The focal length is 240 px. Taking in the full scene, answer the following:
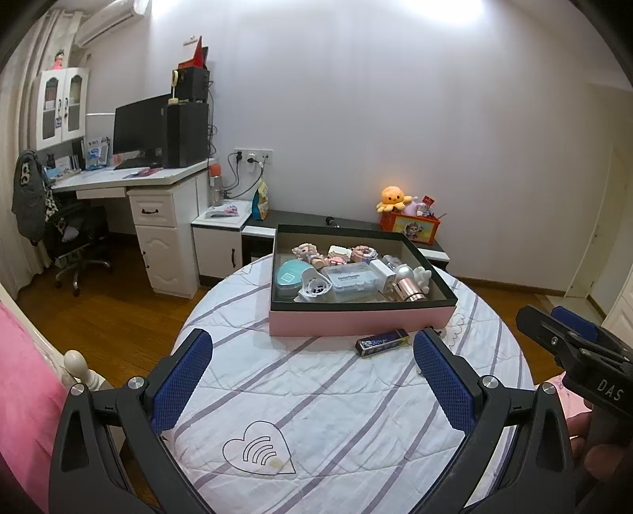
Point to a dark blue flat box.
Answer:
(381, 341)

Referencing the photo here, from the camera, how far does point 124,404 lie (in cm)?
4.9

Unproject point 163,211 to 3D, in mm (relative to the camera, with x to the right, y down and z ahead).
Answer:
(-722, -239, 1023)

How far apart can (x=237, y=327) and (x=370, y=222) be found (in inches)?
54.11

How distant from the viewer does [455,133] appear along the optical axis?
119.6 cm

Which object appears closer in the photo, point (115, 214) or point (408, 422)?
point (408, 422)

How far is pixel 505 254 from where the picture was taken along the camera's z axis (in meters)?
1.577

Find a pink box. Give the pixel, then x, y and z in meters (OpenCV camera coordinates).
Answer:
(355, 322), at (0.060, 0.084, 0.315)

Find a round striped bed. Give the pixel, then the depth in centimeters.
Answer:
[317, 395], 24.1 centimeters

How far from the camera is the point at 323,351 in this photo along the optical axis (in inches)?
11.76

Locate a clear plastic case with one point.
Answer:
(352,282)

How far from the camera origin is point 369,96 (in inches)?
45.45

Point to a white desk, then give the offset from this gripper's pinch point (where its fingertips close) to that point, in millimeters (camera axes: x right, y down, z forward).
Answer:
[130,182], offset (-909, -425, 810)

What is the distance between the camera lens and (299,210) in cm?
155.8

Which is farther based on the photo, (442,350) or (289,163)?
(289,163)

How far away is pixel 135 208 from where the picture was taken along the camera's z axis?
1.007m

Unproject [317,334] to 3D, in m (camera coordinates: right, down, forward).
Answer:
(0.010, 0.101, 0.319)

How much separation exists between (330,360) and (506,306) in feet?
6.739

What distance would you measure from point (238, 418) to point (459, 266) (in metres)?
1.931

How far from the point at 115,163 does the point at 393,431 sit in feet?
7.217

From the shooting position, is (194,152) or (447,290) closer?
(447,290)

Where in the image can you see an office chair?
[74,237]

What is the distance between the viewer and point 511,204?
1365 mm
